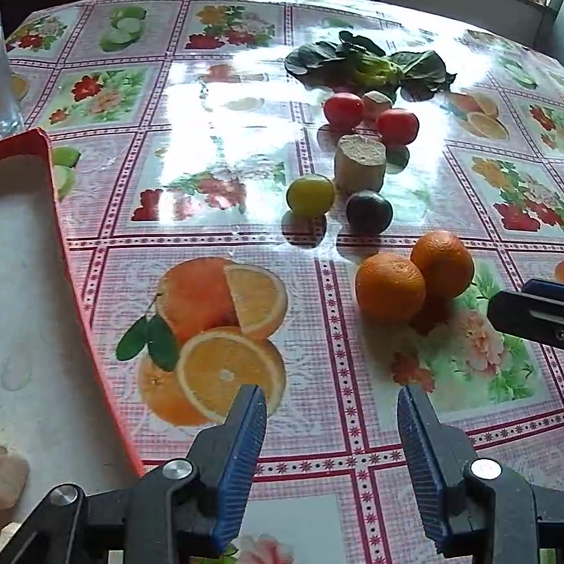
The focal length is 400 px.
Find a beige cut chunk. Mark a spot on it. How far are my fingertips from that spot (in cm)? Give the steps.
Where the fingertips would meet: at (329, 395), depth ≈ 13.1 cm
Beige cut chunk: at (360, 164), depth ≈ 23.3 cm
Forward = object depth − fingertip depth = 23.3 − 13.1 = 10.2 cm
Right of the fingertips ≈ 1.9 cm
Down from the fingertips ≈ -11.2 cm
Distance = √(forward² + right² + down²) = √(10.2² + 1.9² + (-11.2)²) = 15.3 cm
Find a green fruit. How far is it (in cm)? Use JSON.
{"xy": [310, 195], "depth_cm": 21.9}
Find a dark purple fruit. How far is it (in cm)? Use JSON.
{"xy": [368, 211], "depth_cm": 22.0}
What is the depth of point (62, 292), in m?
0.17
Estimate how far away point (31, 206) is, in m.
0.20
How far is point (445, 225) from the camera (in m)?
0.25
